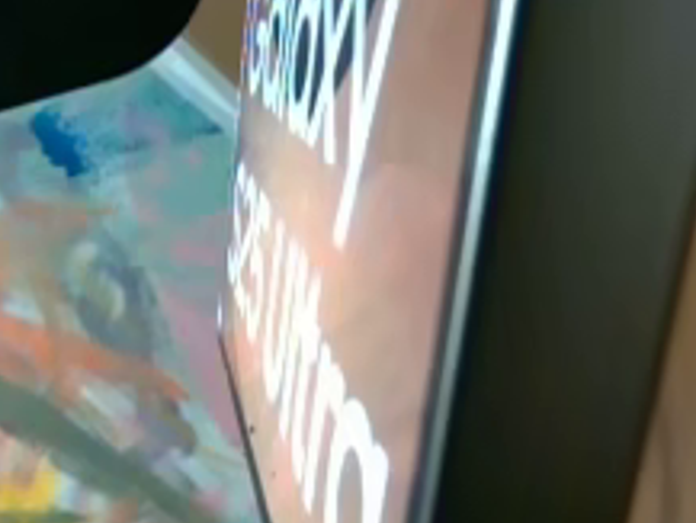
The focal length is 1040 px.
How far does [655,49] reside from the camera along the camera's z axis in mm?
38

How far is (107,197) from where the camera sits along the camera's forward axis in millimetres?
896

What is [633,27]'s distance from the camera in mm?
38

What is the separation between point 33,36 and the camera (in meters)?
0.190

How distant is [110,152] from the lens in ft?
2.854

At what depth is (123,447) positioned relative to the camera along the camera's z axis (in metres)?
1.082

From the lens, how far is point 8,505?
1192 millimetres

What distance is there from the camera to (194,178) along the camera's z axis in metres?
0.866

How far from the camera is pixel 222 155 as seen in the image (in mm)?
845
